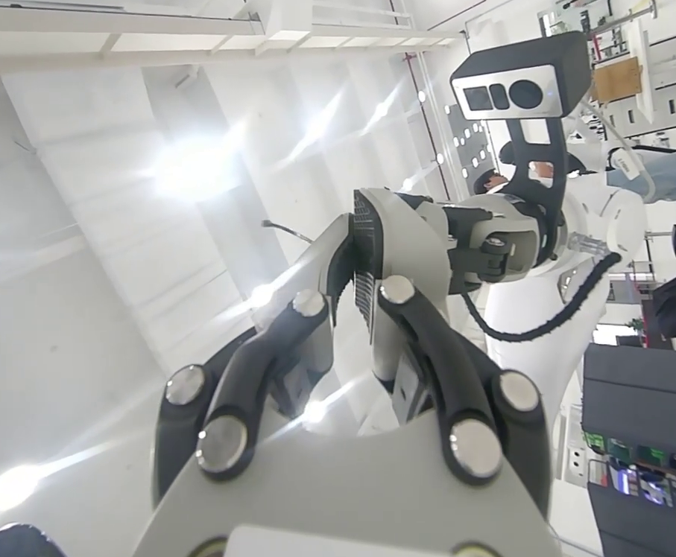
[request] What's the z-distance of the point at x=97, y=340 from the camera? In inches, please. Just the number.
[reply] 170.6
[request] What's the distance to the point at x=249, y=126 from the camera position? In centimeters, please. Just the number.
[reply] 484.3
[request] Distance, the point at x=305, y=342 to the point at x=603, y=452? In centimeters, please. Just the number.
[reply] 593.0
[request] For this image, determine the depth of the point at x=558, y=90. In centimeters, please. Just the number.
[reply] 14.9
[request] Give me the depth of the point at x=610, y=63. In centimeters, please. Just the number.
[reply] 186.9
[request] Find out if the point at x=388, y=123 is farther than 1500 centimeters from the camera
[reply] no
